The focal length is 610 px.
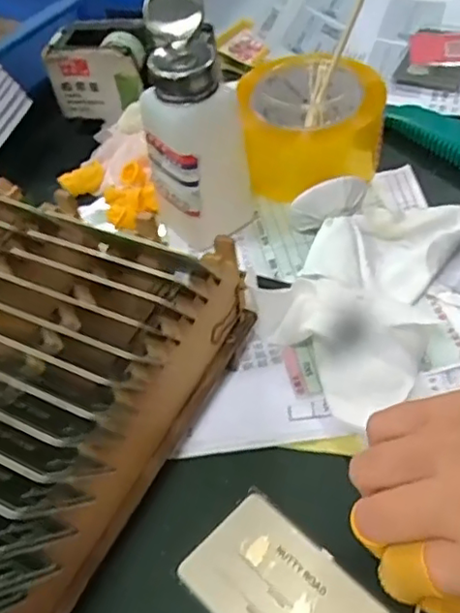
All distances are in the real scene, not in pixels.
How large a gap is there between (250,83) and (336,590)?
12.02 inches

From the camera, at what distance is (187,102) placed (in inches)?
14.07

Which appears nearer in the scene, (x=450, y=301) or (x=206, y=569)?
(x=206, y=569)

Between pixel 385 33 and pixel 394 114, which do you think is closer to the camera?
pixel 394 114

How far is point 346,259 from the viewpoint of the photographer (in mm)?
381

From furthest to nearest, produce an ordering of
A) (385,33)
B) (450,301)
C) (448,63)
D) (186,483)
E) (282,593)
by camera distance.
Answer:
(385,33), (448,63), (450,301), (186,483), (282,593)

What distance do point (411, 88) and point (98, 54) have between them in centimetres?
25.9

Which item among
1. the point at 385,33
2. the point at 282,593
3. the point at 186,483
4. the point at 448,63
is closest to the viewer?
the point at 282,593

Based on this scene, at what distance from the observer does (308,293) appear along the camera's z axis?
0.36 meters

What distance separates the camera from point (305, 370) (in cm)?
35.8

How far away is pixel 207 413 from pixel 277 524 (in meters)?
0.07

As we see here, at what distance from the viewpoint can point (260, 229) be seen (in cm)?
43.6

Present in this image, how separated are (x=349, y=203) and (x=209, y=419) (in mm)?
166

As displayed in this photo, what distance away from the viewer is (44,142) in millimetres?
513

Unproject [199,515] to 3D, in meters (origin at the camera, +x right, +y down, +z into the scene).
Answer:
(-0.016, 0.105, 0.307)

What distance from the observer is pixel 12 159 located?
48.8 centimetres

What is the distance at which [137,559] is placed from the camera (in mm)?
292

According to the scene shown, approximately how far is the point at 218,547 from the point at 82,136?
0.37m

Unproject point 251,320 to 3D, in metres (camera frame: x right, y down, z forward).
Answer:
(0.012, 0.008, 0.357)

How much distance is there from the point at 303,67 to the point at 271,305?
0.20 metres

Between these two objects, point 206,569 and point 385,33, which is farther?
point 385,33

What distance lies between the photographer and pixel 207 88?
1.196 ft

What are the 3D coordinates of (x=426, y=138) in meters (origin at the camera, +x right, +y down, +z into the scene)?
(0.148, -0.126, 0.467)
